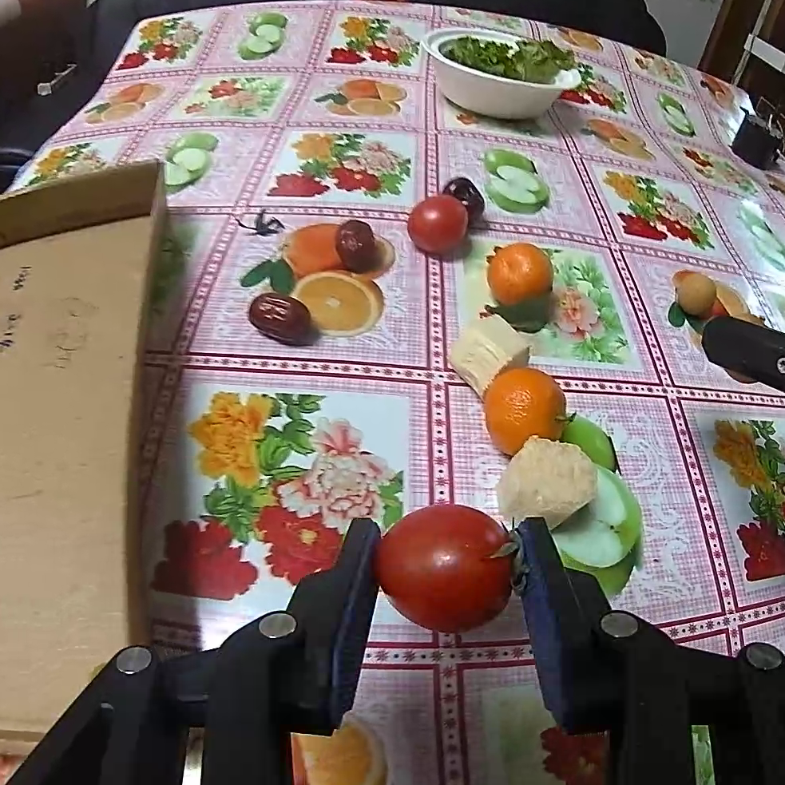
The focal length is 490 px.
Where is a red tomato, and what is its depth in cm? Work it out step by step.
Position in the image: (438, 221)
Edge pixels: (408, 224), (467, 224)
Size in the image = 467 - 408 = 59 px
True size ≈ 3.2 cm
Distance from the camera = focal length · true size / size in the image = 490 · 3.2 / 59 = 26.6 cm
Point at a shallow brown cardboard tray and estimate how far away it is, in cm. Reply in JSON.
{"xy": [47, 315], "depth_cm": 19.6}
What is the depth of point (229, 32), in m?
0.38
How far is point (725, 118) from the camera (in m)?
0.52
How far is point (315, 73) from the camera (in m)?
0.39
